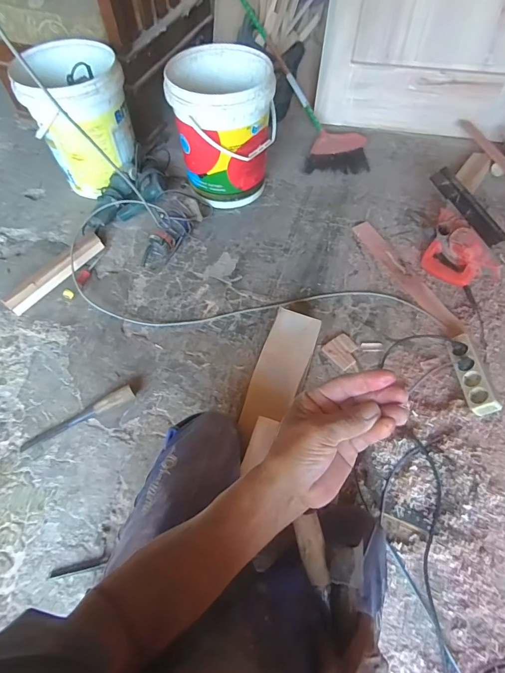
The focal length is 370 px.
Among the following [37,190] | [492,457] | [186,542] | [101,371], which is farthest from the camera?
[37,190]

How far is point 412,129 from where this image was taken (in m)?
1.455

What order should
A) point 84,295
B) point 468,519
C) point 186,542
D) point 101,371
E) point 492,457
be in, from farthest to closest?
1. point 84,295
2. point 101,371
3. point 492,457
4. point 468,519
5. point 186,542

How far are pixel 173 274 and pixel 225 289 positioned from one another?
0.174 m

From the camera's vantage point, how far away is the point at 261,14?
1.455 m

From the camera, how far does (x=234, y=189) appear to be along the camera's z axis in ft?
3.934

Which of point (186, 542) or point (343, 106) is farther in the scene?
point (343, 106)

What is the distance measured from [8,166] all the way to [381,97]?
1.467 m

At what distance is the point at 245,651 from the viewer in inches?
15.77

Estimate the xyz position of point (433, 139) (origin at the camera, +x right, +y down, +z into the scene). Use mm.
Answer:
(706, -766, 1440)

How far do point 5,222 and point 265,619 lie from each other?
4.537 feet

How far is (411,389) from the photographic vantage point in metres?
0.905

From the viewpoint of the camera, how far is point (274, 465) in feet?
1.069

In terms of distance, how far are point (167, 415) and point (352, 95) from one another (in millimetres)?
1383

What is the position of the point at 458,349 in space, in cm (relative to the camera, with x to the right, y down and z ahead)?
(50.7, 3.1, 91.1)

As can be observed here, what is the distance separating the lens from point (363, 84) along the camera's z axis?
1411mm

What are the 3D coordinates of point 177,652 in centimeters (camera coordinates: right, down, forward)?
(-7.8, 33.1, 38.6)

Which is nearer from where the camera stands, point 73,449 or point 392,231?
point 73,449

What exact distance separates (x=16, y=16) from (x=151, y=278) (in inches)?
41.72

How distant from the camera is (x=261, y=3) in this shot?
1.454 m

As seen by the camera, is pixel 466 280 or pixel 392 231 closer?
pixel 466 280

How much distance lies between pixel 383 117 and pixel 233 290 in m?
1.001

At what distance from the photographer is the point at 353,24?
132.7 centimetres
